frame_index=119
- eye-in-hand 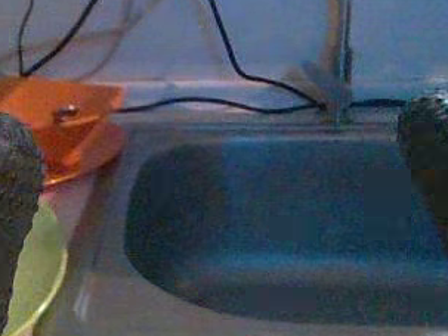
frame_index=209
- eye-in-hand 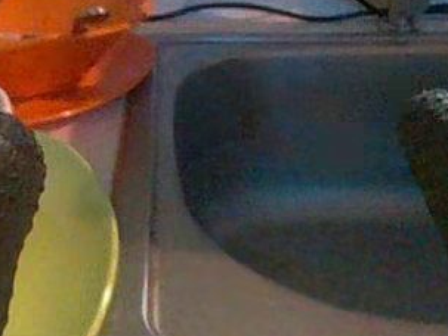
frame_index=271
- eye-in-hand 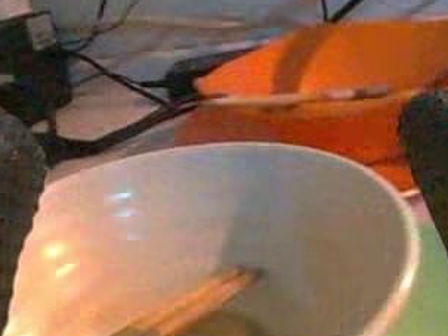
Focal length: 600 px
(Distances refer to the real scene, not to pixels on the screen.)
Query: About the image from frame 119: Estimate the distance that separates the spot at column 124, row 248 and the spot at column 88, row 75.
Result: 13.3 in
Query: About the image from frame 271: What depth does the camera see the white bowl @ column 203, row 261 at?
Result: 9.3 in
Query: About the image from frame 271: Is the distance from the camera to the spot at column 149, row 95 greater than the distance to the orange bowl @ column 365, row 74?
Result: yep
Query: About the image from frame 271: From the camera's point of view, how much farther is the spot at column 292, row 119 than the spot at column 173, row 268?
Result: 3.1 in
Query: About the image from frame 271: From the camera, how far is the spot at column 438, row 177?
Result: 3.7 in
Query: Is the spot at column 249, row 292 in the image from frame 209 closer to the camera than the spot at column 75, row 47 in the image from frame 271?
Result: yep
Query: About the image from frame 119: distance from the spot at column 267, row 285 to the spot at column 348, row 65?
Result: 10.0 in
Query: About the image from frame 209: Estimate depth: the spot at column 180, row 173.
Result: 13.3 in
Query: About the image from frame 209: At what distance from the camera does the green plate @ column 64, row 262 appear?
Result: 9.3 in
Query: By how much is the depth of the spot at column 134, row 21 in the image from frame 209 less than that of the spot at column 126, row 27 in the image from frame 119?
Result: 11.0 in
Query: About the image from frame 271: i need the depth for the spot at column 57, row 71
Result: 23.1 in
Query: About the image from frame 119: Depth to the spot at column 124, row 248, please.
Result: 16.1 in
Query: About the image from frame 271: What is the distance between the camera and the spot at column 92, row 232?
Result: 9.5 in
